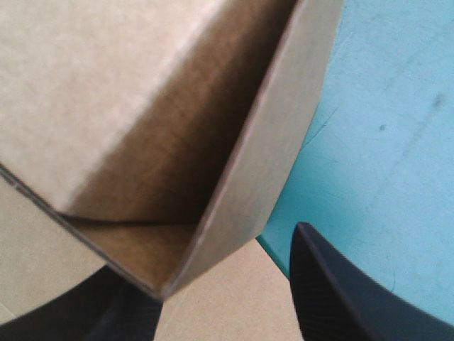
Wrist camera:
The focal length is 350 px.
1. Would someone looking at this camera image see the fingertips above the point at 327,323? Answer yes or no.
yes
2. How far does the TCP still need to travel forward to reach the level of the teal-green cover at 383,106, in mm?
129 millimeters
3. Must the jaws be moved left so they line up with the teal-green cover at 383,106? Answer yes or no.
no
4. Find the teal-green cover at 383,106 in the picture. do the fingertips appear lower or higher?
lower
